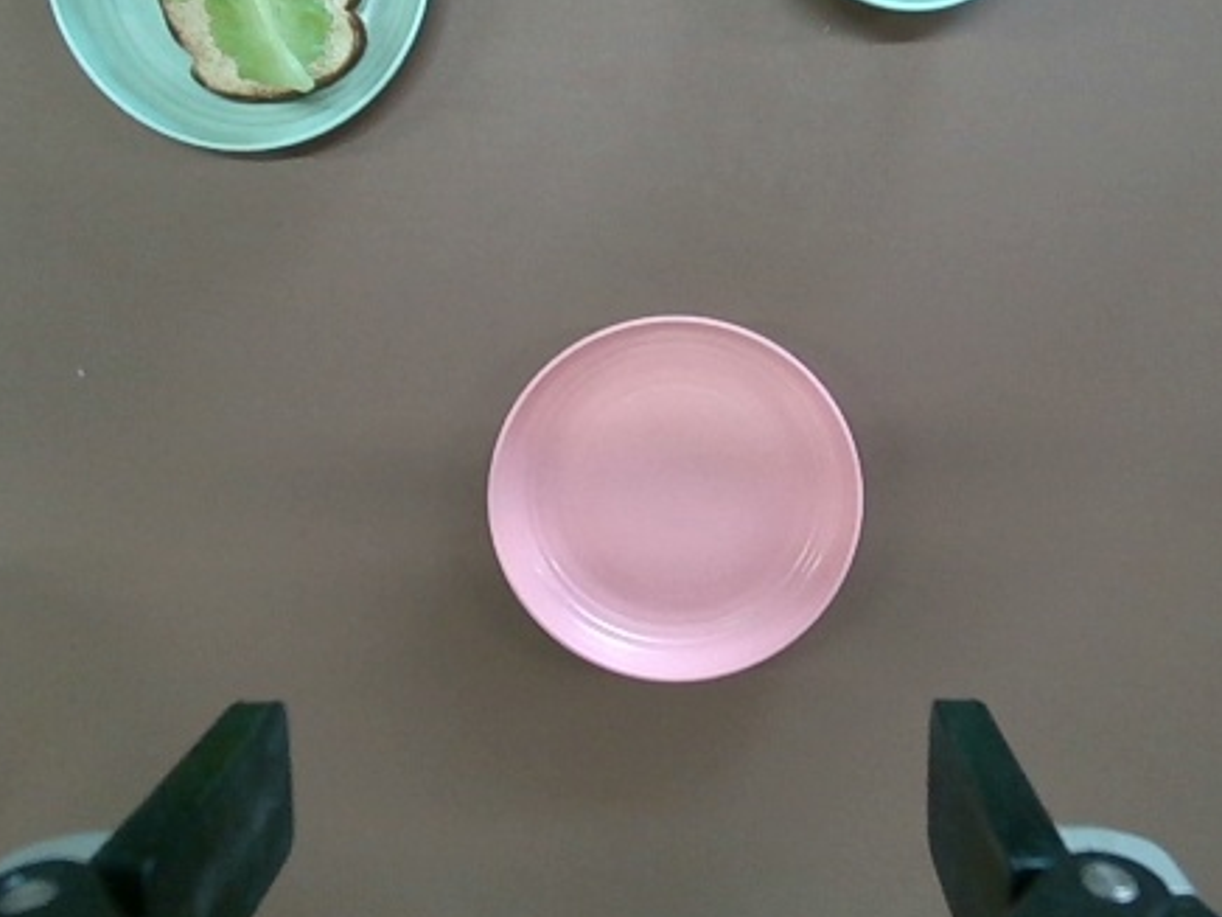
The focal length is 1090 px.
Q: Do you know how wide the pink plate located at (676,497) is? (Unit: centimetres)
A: It's about 19.8 centimetres across.
